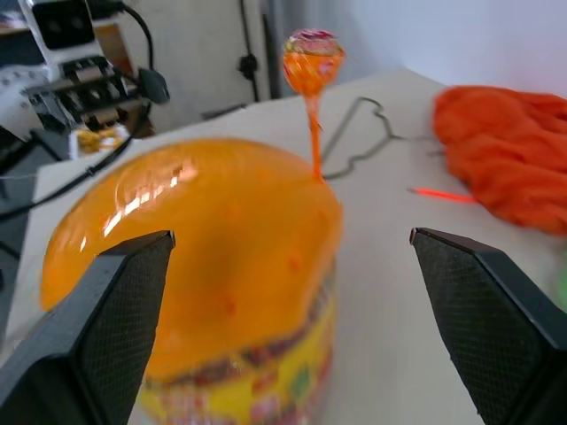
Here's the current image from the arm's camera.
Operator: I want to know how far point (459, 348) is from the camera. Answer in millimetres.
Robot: 79 millimetres or so.
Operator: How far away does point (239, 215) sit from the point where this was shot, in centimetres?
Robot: 14.1 centimetres, roughly.
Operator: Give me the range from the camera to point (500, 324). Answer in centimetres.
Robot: I'd say 6.6 centimetres.
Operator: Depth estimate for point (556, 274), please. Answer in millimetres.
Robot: Depth: 338 millimetres.
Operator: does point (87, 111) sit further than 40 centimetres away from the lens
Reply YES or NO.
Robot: NO
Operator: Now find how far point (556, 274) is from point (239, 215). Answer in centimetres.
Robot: I'd say 35.4 centimetres.
